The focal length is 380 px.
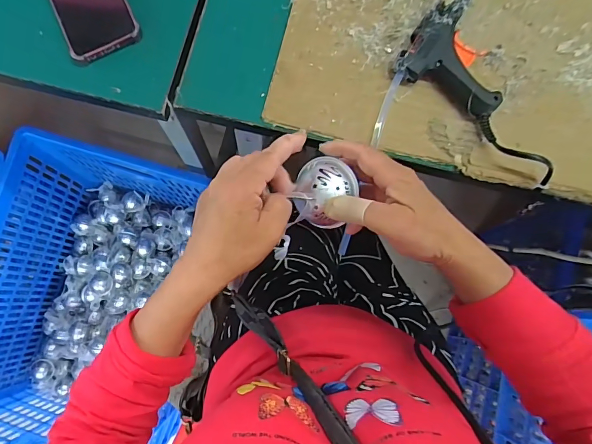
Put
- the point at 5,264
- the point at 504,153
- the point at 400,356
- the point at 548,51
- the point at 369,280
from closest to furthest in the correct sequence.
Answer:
the point at 400,356, the point at 504,153, the point at 548,51, the point at 369,280, the point at 5,264

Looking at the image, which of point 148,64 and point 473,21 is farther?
point 473,21

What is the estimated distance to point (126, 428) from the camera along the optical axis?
0.282 meters

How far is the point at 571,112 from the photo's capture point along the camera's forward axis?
1.432ft

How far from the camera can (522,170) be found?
1.368 ft

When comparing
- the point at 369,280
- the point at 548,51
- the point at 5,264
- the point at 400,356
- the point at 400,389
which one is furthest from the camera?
the point at 5,264

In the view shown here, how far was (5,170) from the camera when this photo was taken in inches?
29.07

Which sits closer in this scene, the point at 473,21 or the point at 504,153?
the point at 504,153

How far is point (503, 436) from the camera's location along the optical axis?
0.671 metres

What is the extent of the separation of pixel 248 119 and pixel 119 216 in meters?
0.751

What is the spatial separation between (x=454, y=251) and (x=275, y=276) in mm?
296

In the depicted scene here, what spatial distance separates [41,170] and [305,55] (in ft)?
2.446

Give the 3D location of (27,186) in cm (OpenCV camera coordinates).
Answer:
(-62.8, -8.3, 81.9)

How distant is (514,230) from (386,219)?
2.809ft

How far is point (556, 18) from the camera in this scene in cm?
46.2

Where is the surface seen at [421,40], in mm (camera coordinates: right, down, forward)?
(123, -181, 416)

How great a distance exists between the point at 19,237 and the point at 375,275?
80.8 cm

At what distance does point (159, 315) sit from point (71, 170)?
2.864 ft

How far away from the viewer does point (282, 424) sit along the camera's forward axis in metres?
0.235

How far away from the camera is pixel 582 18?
0.463m

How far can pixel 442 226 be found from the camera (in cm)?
29.8

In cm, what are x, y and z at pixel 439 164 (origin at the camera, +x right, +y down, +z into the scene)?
(14.4, -5.7, 41.4)

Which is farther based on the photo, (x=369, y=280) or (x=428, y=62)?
(x=369, y=280)
